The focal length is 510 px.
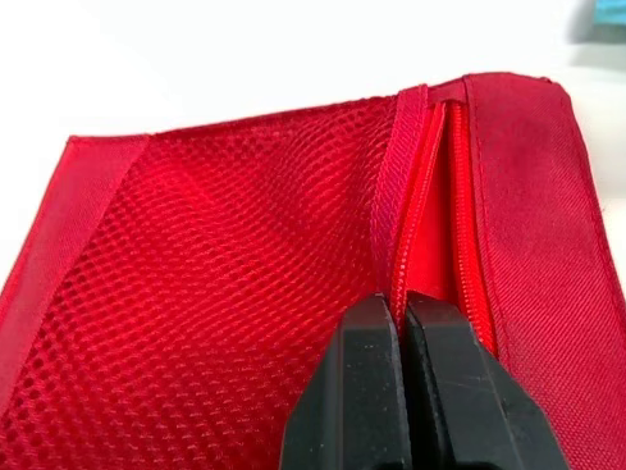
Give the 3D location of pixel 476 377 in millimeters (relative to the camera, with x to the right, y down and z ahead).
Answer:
(22, 19, 64)

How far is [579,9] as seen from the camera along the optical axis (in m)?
0.188

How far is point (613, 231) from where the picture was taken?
0.127 metres

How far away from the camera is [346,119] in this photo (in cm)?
15.1

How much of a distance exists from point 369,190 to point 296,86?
9.9 cm

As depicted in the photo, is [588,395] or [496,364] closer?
[496,364]

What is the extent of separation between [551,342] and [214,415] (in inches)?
2.90

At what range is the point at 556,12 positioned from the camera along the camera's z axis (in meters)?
0.190

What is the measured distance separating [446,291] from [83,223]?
121 mm

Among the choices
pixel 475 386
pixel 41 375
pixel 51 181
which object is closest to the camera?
pixel 475 386

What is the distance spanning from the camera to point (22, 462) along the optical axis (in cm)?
11.8

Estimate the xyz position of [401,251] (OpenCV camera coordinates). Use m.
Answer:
(0.018, 0.004, 0.103)

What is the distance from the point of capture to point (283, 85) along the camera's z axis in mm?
212

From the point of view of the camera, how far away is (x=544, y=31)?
0.186m

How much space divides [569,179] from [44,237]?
16.4cm

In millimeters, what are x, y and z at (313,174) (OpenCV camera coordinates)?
(0, -17, 144)

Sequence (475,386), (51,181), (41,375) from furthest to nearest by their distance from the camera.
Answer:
(51,181), (41,375), (475,386)

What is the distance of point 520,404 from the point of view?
0.199 feet

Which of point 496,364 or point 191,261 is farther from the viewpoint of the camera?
point 191,261

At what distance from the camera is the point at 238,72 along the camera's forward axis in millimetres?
229

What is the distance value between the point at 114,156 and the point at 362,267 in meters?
0.113

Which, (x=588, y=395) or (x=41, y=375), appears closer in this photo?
(x=588, y=395)

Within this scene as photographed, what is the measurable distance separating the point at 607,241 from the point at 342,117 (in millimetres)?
80
